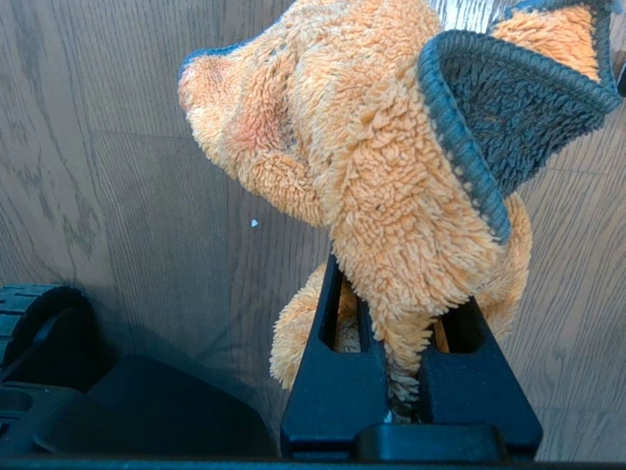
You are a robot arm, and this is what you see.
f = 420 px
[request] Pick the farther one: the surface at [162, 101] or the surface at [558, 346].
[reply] The surface at [558, 346]
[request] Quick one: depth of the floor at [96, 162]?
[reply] 0.433 meters
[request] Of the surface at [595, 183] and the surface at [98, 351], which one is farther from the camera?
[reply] The surface at [98, 351]
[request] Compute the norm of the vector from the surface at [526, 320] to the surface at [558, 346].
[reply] 0.058 meters
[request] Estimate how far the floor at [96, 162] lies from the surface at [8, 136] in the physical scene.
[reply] 0.085 meters
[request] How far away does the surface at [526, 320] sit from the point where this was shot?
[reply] 0.461 meters
